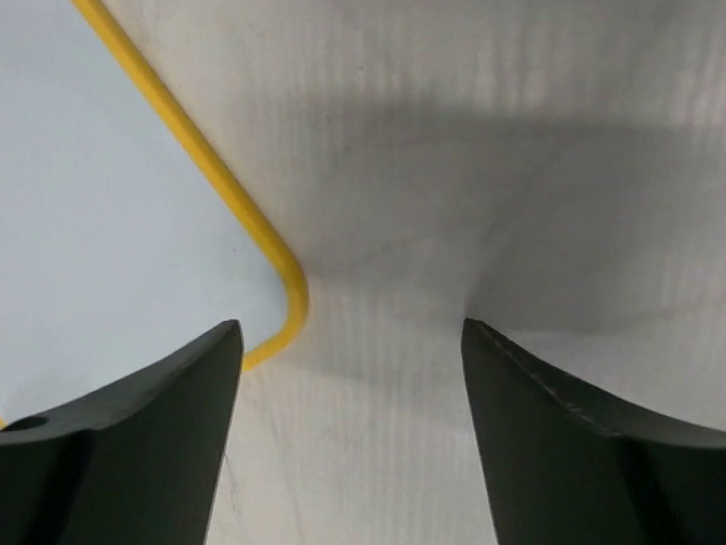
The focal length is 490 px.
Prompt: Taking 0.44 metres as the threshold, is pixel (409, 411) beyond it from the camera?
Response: nope

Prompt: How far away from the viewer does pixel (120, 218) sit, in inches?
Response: It's 7.7 inches away.

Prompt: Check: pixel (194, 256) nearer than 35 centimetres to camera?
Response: yep

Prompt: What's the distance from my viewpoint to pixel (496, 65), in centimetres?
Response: Around 12.3 centimetres.

